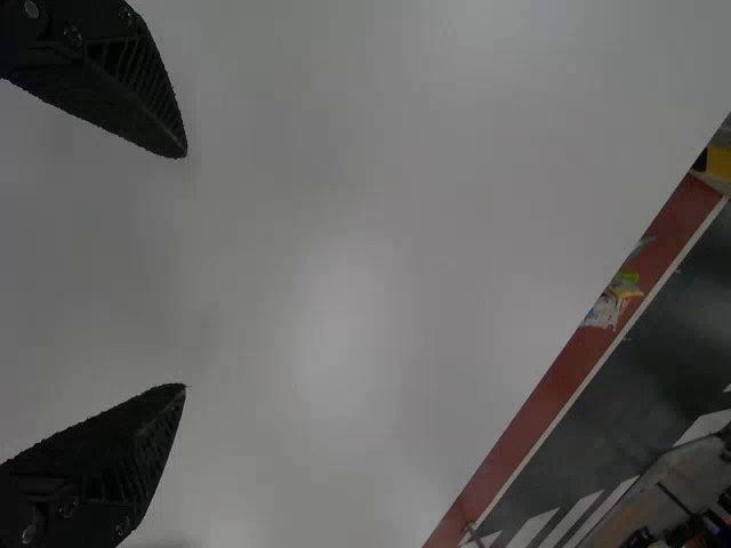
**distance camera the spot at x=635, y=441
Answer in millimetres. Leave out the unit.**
4464

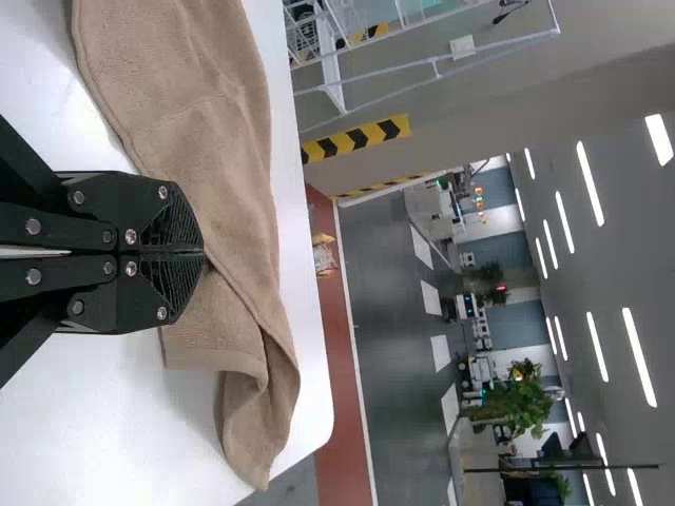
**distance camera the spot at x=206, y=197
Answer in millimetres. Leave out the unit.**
379

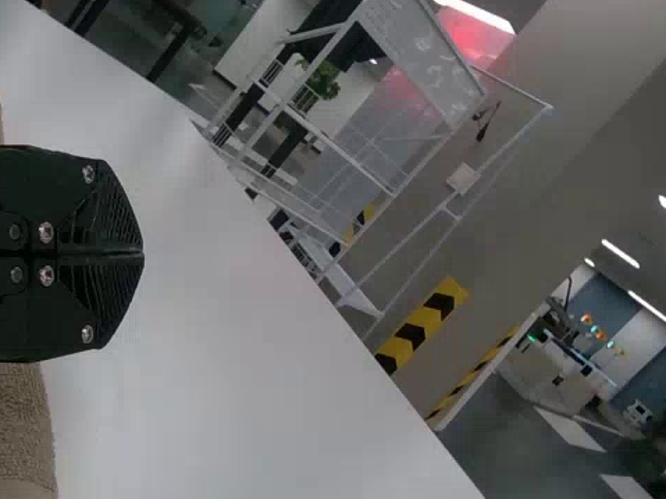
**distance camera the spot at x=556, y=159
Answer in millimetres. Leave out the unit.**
2273

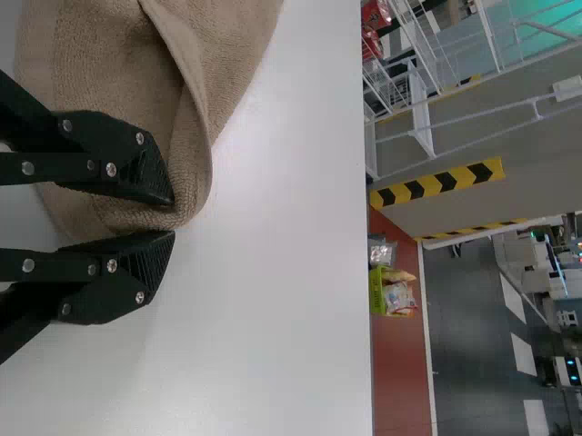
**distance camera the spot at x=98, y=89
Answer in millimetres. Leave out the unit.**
201

